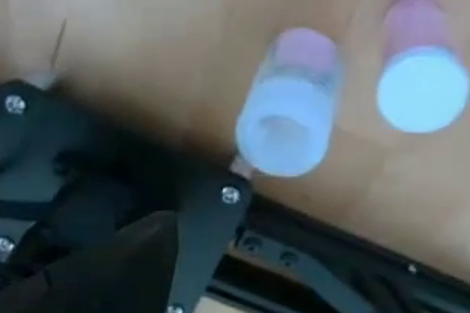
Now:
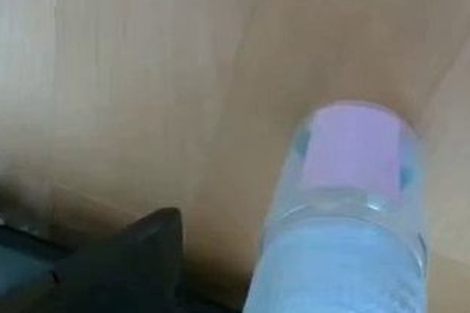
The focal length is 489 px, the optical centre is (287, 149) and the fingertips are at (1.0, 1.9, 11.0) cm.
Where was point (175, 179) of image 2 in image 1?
[187, 78]
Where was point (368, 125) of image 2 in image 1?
[313, 39]
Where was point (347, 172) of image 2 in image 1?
[300, 58]
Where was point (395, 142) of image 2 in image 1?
[323, 49]
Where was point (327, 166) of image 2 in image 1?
[290, 55]
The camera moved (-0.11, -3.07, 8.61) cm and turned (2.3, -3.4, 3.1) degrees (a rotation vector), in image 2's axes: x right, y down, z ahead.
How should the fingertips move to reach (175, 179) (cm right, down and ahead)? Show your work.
Match in image 1: (187, 78)
Lens distortion: small
With the camera's turn undone = (187, 78) rotated by (-2.3, 3.4, -3.1) degrees = (214, 103)
Parallax in y = 103 - 179 = -76 px
Pixels from centre = 103 - 149 = -46 px
Depth = (focal length * move down - pixels from centre * move ahead) / parallax = (489 * (-3.07) - (-46) * 8.61) / (-76) = (-1501.23 - (-396.06)) / (-76) = -1105.17 / (-76) = 14.5 cm
Right of the camera = (x - centre x) * depth / focal length = (175 - 287) * 14.5 / 489 = -3.3 cm
Down from the camera = (y - centre y) * depth / focal length = (179 - 149) * 14.5 / 489 = 0.9 cm
From the fingertips = (right, down, depth) - fingertips = (-3.3, 0.9, 14.5) - (1.0, 1.9, 11.0) = (-4.3, -1.0, 3.5) cm
If I closed now, would that point be between the fingertips? no
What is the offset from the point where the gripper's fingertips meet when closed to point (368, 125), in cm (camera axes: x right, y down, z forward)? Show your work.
Match in image 1: (313, 39)
Lens distortion: small
With the camera's turn undone = (313, 39) rotated by (-2.3, 3.4, -3.1) degrees = (336, 57)
Parallax in y = 57 - 125 = -68 px
Pixels from centre = 57 - 149 = -92 px
Depth = (focal length * move down - pixels from centre * move ahead) / parallax = (489 * (-3.07) - (-92) * 8.61) / (-68) = (-1501.23 - (-792.12)) / (-68) = -709.11 / (-68) = 10.4 cm
Right of the camera = (x - centre x) * depth / focal length = (368 - 287) * 10.4 / 489 = 1.7 cm
Down from the camera = (y - centre y) * depth / focal length = (125 - 149) * 10.4 / 489 = -0.5 cm
From the fingertips = (right, down, depth) - fingertips = (1.7, -0.5, 10.4) - (1.0, 1.9, 11.0) = (0.7, -2.4, -0.6) cm
If I closed now, would that point be between the fingertips? no
